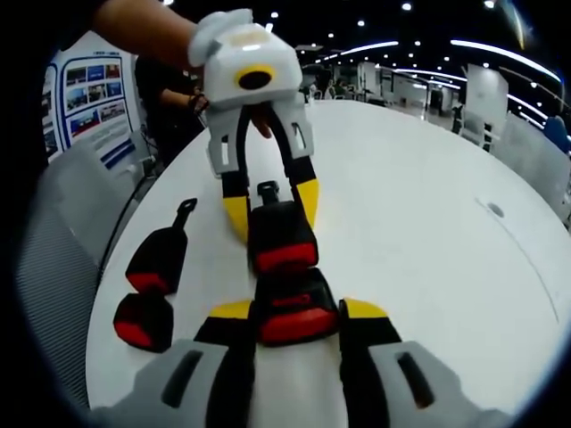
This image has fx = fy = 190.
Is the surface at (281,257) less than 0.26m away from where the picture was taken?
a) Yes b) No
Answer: a
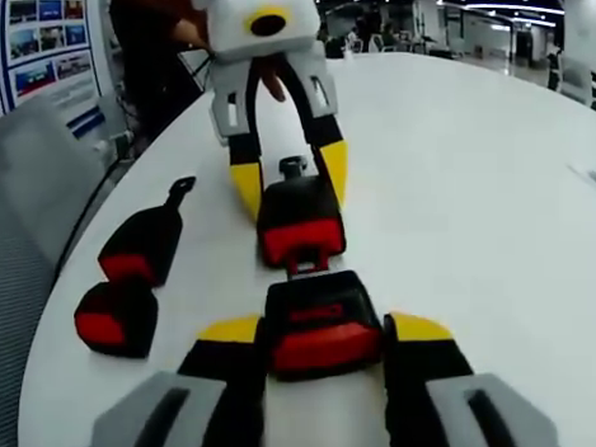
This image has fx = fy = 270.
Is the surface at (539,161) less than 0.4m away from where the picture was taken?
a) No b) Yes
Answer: b
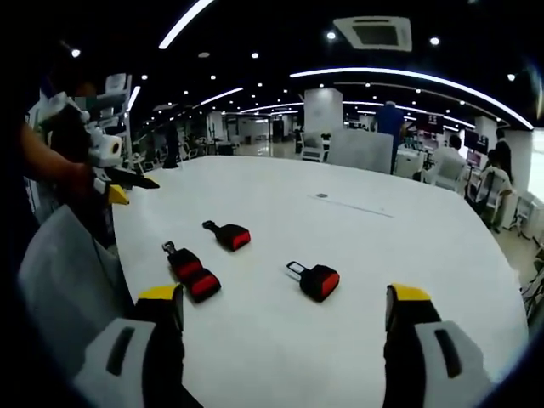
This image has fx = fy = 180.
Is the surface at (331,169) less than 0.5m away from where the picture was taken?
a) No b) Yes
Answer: a
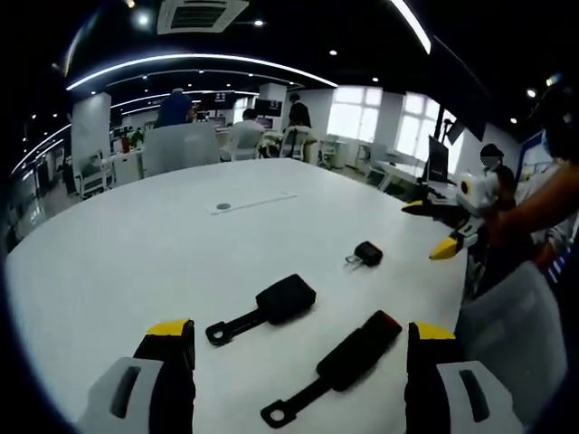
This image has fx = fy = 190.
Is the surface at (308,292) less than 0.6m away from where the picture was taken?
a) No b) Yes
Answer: b
